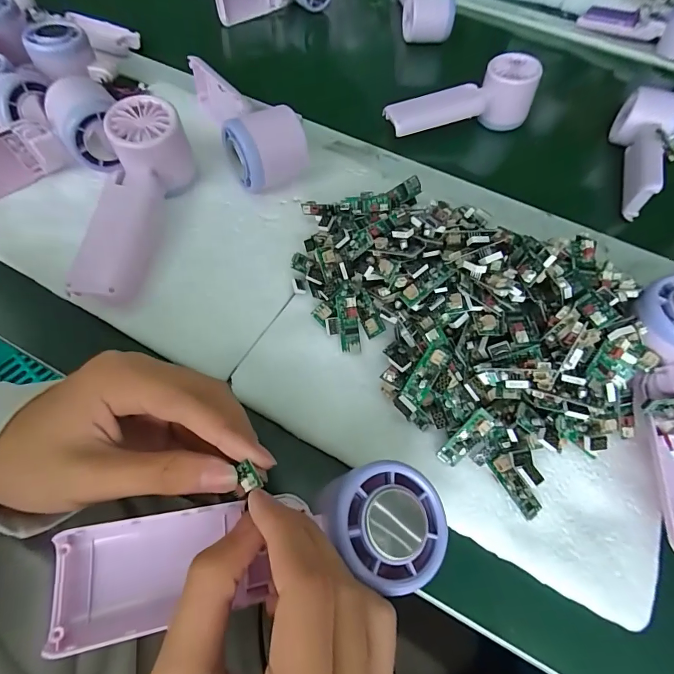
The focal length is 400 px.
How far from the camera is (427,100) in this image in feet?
1.35

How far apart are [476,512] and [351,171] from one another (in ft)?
0.96

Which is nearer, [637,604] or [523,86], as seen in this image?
[637,604]

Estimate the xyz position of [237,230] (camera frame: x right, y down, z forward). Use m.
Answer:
(-0.082, -0.088, 0.327)

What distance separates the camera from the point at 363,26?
838 mm

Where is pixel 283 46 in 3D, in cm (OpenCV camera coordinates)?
(-7.9, -43.2, 58.9)

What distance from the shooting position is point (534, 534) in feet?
0.74

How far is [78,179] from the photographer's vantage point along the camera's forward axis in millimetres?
334

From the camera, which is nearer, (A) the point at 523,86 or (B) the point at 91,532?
(B) the point at 91,532

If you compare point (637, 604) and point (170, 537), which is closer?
point (170, 537)

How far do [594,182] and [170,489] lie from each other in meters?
0.53

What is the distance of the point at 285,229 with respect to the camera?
32.6 centimetres

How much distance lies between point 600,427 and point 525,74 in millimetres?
357

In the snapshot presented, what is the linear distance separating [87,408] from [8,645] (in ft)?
0.59

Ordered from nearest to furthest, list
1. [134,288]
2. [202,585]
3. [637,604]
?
1. [202,585]
2. [637,604]
3. [134,288]

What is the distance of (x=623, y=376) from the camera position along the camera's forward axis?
0.25m

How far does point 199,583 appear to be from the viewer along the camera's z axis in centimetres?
14.7

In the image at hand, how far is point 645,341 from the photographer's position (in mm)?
250

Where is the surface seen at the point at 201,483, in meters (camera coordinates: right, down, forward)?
(-0.064, 0.070, 0.188)

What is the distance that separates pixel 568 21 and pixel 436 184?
0.44 meters

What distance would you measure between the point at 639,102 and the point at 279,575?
1.744ft

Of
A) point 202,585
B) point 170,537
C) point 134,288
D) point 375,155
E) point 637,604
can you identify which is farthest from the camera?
point 375,155

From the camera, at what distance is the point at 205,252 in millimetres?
314
